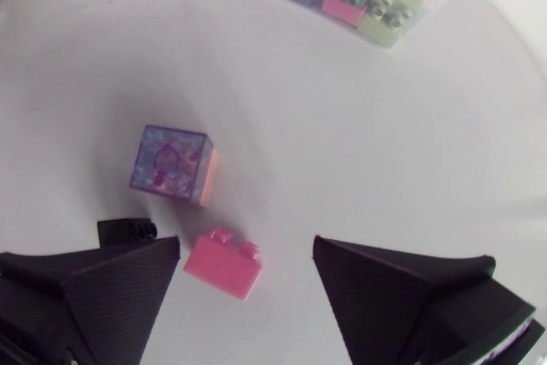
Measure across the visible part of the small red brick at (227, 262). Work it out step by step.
True size ≈ 3.2 cm
Endpoints: (194, 245), (257, 278)
Apparent size = √((257 − 194)² + (278 − 245)²) = 71 px
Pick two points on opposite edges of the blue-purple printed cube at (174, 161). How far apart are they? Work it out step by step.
True size ≈ 3.0 cm
Endpoints: (167, 196), (181, 130)
Apparent size = √((181 − 167)² + (196 − 130)²) = 67 px
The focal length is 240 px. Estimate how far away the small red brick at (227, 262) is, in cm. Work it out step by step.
Depth = focal length × true size / apparent size = 240 × 3.2 / 71 = 10.8 cm
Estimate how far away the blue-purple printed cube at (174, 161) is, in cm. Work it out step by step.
Depth = focal length × true size / apparent size = 240 × 3.0 / 67 = 10.7 cm
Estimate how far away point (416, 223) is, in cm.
13.3
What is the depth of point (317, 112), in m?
0.145
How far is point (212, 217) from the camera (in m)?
0.137
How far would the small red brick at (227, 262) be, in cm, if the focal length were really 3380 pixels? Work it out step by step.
Depth = focal length × true size / apparent size = 3380 × 3.2 / 71 = 152.3 cm
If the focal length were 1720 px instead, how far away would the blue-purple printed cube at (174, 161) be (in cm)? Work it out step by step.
Depth = focal length × true size / apparent size = 1720 × 3.0 / 67 = 77.0 cm
